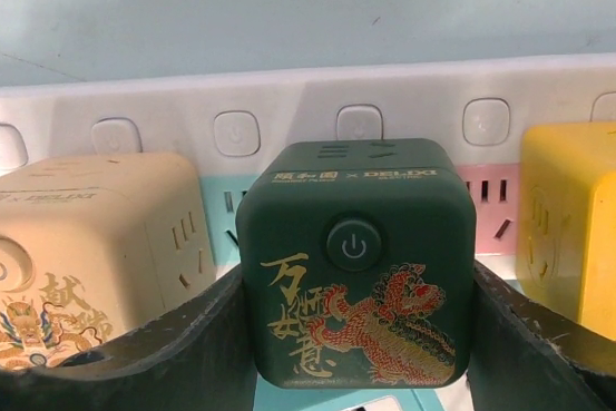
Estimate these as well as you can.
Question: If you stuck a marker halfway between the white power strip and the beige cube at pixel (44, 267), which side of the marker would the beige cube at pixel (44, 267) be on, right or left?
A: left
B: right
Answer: A

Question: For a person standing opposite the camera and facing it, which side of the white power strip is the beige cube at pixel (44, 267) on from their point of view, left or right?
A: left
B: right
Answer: B

